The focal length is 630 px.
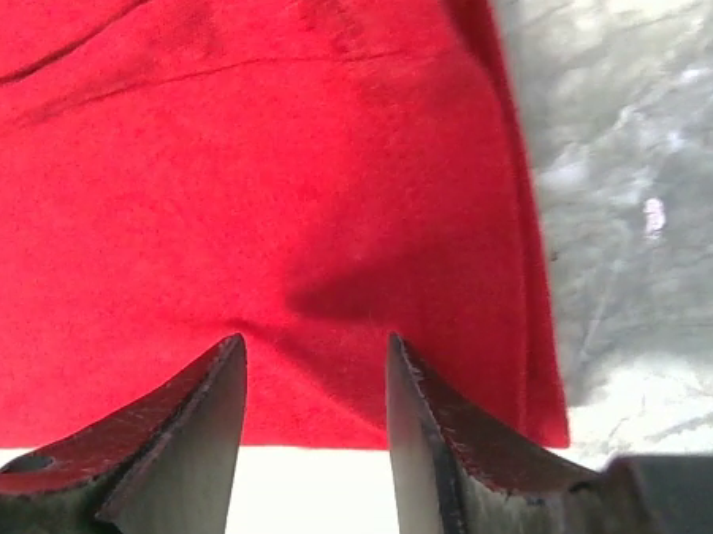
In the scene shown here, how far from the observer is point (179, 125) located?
147mm

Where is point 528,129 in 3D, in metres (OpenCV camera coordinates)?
(0.034, -0.028, 0.126)

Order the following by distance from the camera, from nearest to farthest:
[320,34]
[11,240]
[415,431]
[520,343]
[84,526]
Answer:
[84,526], [415,431], [320,34], [520,343], [11,240]

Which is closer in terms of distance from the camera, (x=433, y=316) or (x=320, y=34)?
(x=320, y=34)

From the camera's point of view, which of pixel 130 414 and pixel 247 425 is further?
pixel 247 425

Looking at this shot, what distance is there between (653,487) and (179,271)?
0.486ft

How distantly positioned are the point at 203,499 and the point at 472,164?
0.09 meters

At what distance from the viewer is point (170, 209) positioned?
158mm

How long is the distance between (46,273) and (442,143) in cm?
12.2

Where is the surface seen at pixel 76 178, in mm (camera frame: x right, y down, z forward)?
(-73, -23, 161)

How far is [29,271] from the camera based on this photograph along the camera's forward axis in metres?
0.18

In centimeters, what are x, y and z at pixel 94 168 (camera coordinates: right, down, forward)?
(-6.7, -2.5, 15.8)

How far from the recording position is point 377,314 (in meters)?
0.16

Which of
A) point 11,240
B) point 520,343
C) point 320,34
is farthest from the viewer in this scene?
point 11,240

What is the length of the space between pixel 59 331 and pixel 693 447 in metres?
0.18

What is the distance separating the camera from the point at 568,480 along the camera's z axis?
2.68 inches

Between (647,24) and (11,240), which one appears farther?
(11,240)

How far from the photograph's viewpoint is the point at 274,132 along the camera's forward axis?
0.466 feet

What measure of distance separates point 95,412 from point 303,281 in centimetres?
9.4

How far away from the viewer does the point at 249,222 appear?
0.15m

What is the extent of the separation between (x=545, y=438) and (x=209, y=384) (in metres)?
0.09

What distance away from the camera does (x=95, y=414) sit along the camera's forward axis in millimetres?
200

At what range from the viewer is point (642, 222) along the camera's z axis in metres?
0.13
